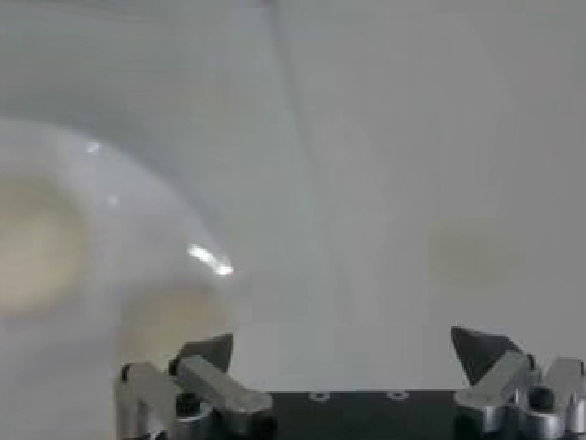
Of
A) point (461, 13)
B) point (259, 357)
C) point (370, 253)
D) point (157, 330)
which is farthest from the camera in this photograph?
point (370, 253)

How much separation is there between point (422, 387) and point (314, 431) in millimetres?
404

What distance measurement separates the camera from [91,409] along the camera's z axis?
13.22 inches

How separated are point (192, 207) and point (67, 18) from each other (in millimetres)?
175

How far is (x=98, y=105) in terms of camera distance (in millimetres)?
418

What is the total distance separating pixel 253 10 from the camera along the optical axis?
618 mm

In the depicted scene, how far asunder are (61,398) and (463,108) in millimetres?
398

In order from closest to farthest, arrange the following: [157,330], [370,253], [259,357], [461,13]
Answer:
[157,330], [259,357], [461,13], [370,253]

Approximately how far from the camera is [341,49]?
22.58 inches

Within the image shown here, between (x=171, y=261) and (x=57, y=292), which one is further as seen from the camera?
(x=171, y=261)

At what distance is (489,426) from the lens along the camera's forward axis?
14.7 centimetres

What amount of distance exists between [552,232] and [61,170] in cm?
38.3

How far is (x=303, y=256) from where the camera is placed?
0.540m

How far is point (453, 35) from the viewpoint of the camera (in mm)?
499

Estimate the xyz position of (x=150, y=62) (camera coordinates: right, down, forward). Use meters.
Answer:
(-0.124, -0.137, 0.473)

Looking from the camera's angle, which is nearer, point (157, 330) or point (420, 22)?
point (157, 330)

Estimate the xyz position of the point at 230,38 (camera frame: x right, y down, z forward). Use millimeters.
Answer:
(-65, -191, 568)

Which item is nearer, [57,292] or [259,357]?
[57,292]

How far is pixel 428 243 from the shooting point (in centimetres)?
51.2

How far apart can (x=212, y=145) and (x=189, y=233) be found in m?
0.114

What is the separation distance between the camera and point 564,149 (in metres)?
0.435

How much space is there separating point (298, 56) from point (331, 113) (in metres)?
0.083

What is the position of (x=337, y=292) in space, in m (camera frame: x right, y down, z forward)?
(0.047, 0.076, 0.561)
